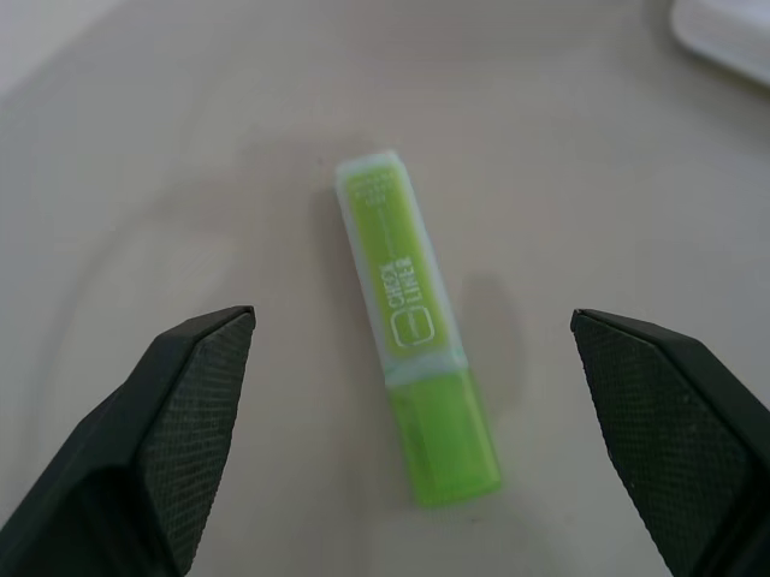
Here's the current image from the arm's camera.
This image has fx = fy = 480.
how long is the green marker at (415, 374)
It's 10.3 cm long.

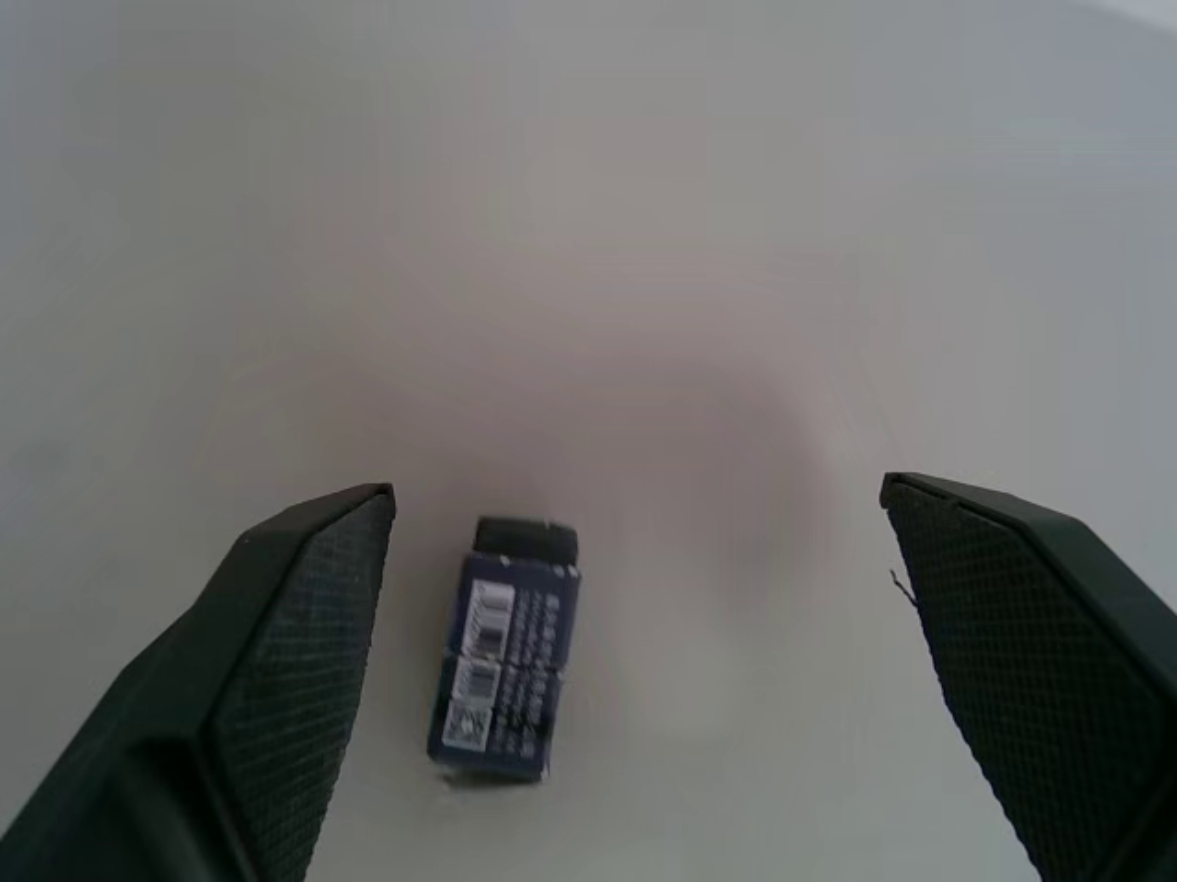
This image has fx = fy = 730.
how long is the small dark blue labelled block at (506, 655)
It's 3.3 cm long.

